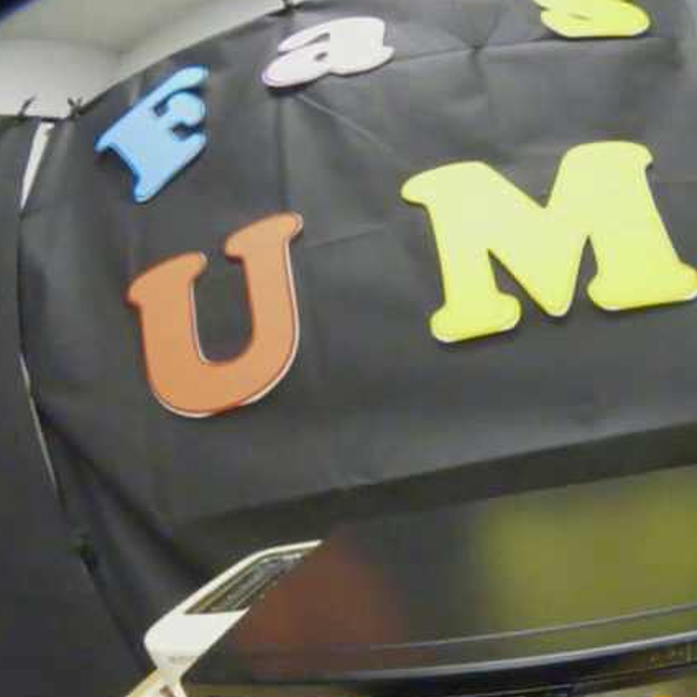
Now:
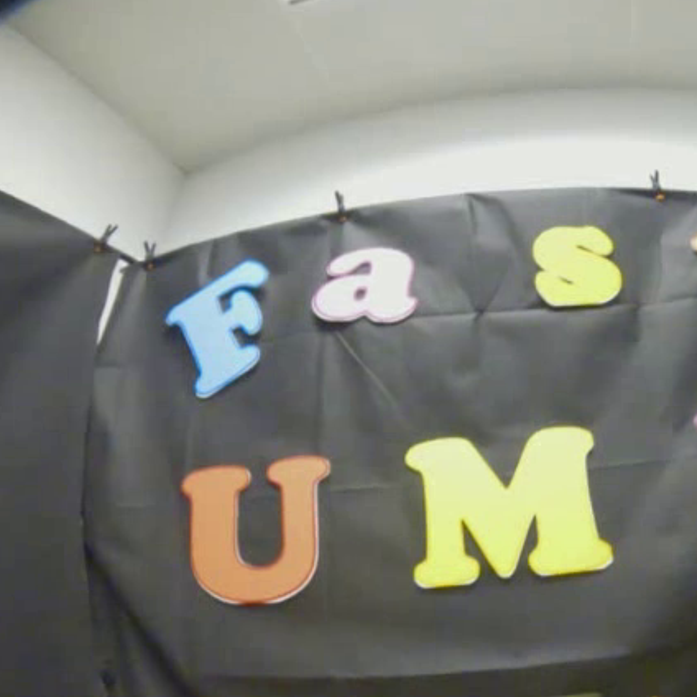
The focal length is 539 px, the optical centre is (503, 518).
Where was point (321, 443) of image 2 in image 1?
[288, 199]
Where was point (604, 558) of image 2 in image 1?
[690, 285]
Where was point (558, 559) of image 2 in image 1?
[628, 289]
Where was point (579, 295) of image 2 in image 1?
[599, 28]
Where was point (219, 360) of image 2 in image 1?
[158, 160]
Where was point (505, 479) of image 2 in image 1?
[540, 198]
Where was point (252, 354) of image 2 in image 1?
[195, 142]
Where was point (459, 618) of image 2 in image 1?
[500, 382]
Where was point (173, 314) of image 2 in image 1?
[103, 140]
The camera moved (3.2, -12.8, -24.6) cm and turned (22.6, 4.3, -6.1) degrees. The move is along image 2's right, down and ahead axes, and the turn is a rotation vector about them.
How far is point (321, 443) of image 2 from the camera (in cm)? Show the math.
In image 1: (288, 199)
Lens distortion: too large to triangulate
Depth by eye: about 100.9 cm
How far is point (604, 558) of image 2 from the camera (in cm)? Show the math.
In image 1: (690, 285)
Lens distortion: too large to triangulate
Depth by eye: about 93.4 cm
